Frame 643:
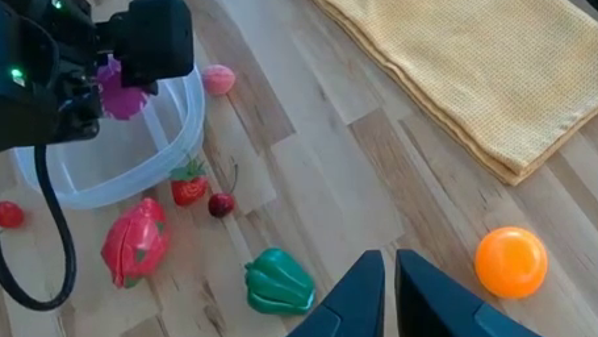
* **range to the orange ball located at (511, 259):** 12.2in
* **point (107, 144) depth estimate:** 18.4in
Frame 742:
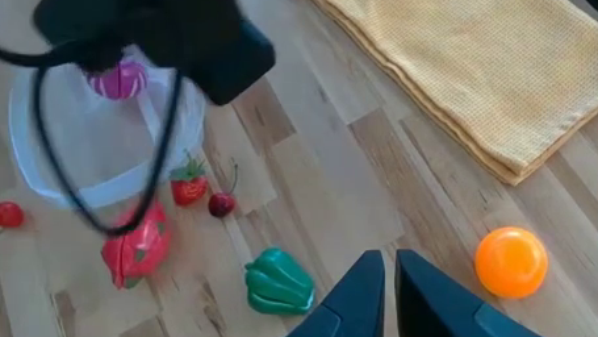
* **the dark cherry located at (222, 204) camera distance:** 15.8in
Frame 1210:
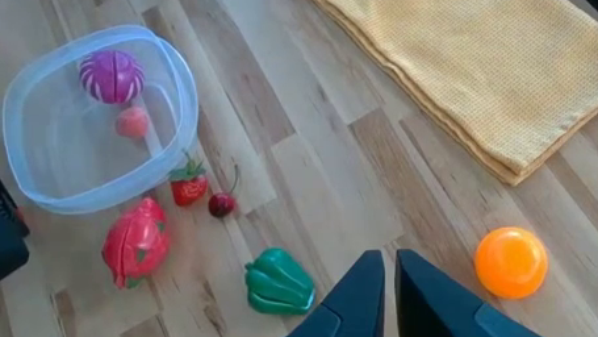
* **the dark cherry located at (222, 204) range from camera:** 15.8in
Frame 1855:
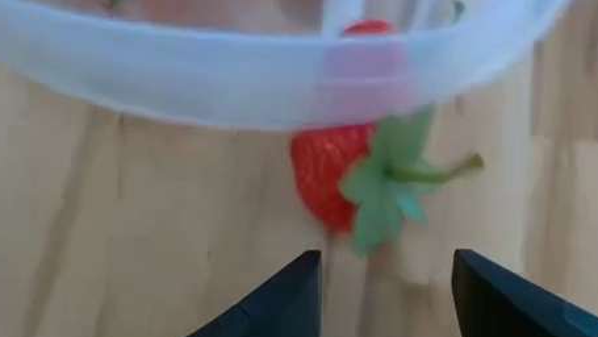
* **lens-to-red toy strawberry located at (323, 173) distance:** 4.2in
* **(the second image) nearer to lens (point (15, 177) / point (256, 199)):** point (256, 199)
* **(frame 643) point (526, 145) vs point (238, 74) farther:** point (238, 74)
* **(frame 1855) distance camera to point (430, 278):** 4.8in
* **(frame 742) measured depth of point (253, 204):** 16.0in
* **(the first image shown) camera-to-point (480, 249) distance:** 13.0in
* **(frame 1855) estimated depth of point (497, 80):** 5.5in
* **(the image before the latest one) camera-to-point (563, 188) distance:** 14.0in
